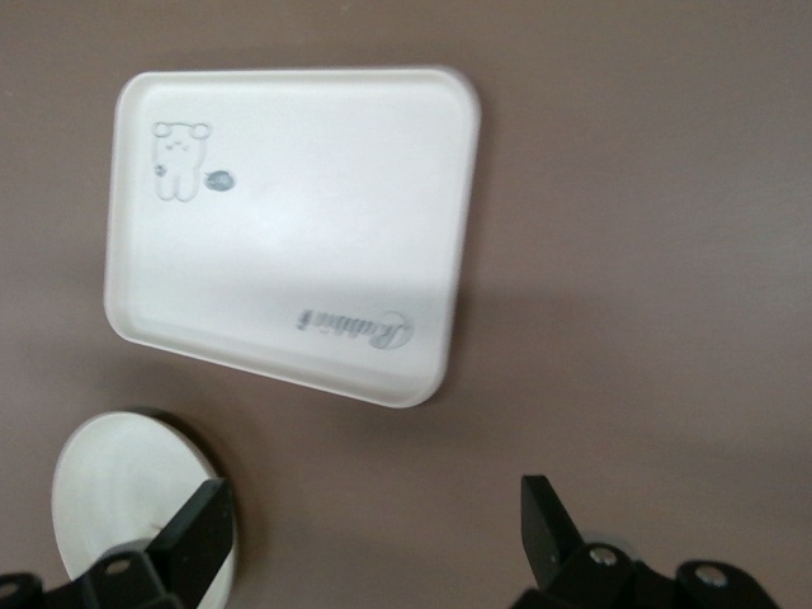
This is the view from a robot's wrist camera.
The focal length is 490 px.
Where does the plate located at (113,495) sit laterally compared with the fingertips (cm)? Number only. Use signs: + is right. -25
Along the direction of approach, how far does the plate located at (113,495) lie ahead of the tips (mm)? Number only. 263
